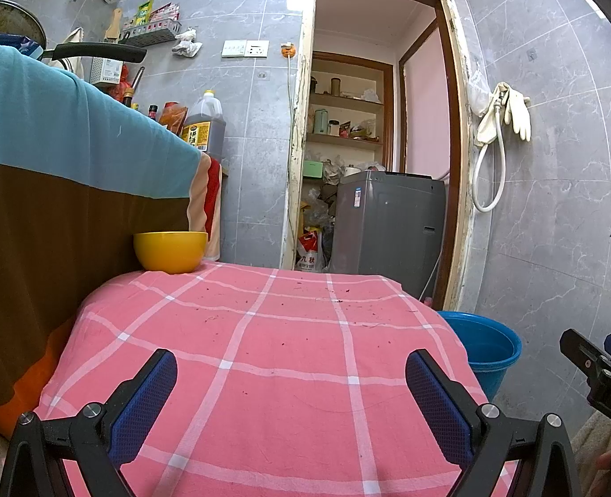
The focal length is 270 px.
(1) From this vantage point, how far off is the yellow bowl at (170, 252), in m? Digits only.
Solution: 0.39
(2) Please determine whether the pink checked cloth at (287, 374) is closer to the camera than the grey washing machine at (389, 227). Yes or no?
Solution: yes
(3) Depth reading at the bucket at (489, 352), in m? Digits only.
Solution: 0.49
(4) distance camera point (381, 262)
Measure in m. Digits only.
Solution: 1.35
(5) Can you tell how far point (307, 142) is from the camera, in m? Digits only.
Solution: 2.16
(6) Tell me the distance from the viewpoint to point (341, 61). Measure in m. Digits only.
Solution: 1.97
